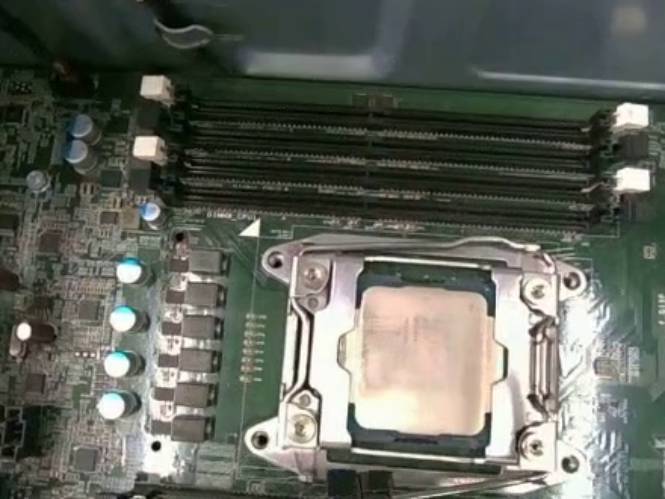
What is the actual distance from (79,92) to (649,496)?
22.4 cm

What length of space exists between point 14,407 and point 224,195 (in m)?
0.09

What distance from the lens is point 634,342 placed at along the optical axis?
0.614 ft

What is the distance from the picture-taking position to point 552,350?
0.18 meters

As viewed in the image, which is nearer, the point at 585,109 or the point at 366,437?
the point at 366,437

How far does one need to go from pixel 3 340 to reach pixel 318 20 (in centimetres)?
14.0

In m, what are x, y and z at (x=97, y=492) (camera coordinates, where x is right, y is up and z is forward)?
(-0.071, -0.073, 0.177)

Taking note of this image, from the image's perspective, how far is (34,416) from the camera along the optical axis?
0.592 ft

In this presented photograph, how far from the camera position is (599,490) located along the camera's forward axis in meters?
0.18

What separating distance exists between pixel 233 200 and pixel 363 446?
0.284ft

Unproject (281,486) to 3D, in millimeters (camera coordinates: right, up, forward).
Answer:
(-15, -71, 179)

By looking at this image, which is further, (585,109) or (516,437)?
(585,109)

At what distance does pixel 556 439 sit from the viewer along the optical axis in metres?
0.18

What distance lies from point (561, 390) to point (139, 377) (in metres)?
0.13

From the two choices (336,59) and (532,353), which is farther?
(336,59)

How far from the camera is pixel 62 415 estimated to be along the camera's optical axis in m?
0.18

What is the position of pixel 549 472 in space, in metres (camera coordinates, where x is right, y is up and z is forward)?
(0.064, -0.066, 0.175)

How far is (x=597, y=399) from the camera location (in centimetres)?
18.4

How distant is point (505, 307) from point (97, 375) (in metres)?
0.13

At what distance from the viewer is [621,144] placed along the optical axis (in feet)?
0.60

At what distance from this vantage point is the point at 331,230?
19.5 centimetres
